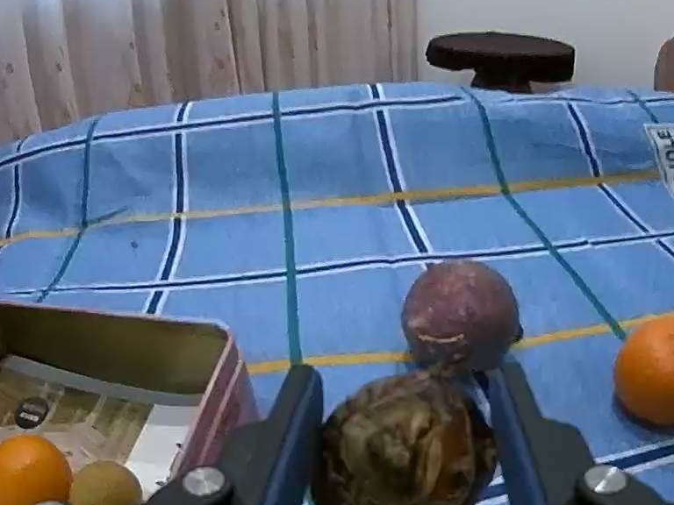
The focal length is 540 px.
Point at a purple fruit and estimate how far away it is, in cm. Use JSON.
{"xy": [462, 316], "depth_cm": 20.8}
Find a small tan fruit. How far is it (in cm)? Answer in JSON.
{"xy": [106, 488], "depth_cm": 14.6}
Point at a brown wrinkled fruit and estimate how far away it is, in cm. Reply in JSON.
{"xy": [400, 465], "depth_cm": 10.2}
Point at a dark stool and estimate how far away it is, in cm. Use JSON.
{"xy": [498, 57], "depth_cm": 194.0}
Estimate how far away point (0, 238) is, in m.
0.334
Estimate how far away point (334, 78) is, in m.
1.978
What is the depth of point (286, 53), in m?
1.634
